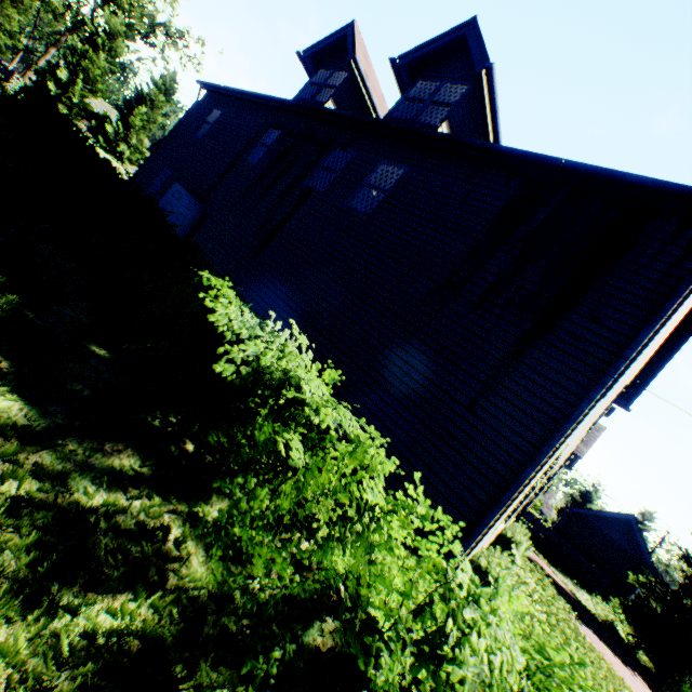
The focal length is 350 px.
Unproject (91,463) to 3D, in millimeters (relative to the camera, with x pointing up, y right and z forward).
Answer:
(-836, -1815, 2467)

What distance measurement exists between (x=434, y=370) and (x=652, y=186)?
450 centimetres

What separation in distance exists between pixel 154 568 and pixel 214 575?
36 cm

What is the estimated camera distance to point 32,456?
226 centimetres

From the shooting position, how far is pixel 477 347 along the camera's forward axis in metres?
6.18

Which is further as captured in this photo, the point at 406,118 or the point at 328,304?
the point at 406,118

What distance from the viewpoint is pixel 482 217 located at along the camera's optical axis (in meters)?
7.15

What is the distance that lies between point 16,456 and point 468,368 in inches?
228

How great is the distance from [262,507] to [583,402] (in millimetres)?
4829

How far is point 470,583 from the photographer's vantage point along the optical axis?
172 cm

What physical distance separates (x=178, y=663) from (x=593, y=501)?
59.0 metres

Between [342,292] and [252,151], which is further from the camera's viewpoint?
[252,151]

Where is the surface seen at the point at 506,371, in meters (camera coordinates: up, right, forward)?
(-0.43, 2.70, 5.81)

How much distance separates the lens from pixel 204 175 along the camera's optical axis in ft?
44.3

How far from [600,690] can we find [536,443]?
3.84 meters

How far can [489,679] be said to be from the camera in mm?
1516

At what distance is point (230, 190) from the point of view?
39.9 ft

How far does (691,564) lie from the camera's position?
18828mm

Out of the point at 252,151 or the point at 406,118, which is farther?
the point at 252,151

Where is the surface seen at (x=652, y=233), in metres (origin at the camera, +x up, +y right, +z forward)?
(1.83, 4.97, 5.61)

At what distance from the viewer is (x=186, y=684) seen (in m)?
1.77

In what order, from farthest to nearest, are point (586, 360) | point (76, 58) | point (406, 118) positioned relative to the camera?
1. point (76, 58)
2. point (406, 118)
3. point (586, 360)

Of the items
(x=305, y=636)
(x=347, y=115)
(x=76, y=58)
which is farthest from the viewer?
(x=76, y=58)
